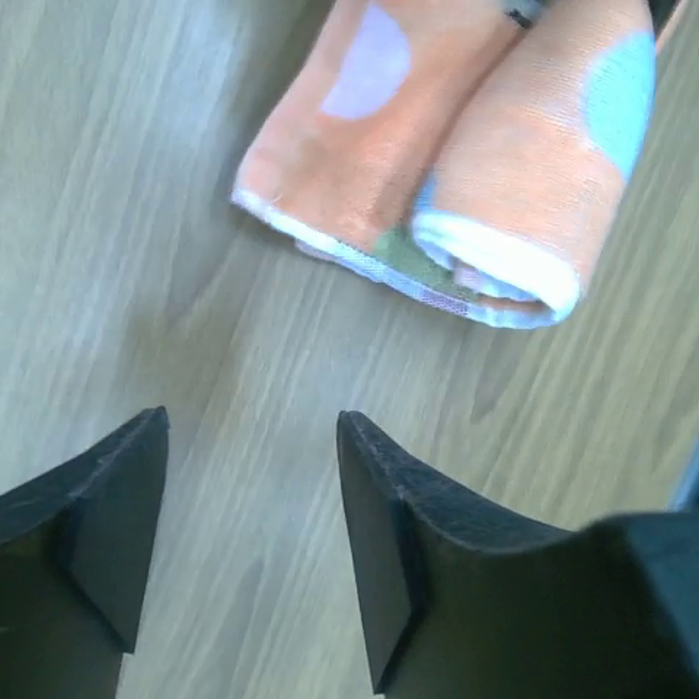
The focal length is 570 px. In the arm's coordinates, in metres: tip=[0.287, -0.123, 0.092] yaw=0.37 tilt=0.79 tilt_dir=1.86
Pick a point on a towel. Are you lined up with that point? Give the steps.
Towel: at (447, 152)
Going straight down, the gripper lands at: (245, 377)
Error right in the picture: about 0.070 m
Error up in the picture: about 0.081 m
Picture right, in the arm's axes = (cos(yaw), sin(yaw)) = (cos(0.37), sin(0.37)) = (0.932, 0.362)
Picture up, in the arm's axes = (-sin(yaw), cos(yaw)) = (-0.362, 0.932)
Move = error right * picture right + error up * picture up = 0.070 * (0.932, 0.362) + 0.081 * (-0.362, 0.932) = (0.036, 0.101) m
Goal = tip + move = (0.287, -0.123) + (0.036, 0.101) = (0.323, -0.022) m
Distance to move = sqrt(0.036^2 + 0.101^2) = 0.107 m
Lined up (within 0.02 m)? 0.107 >= 0.02, so no
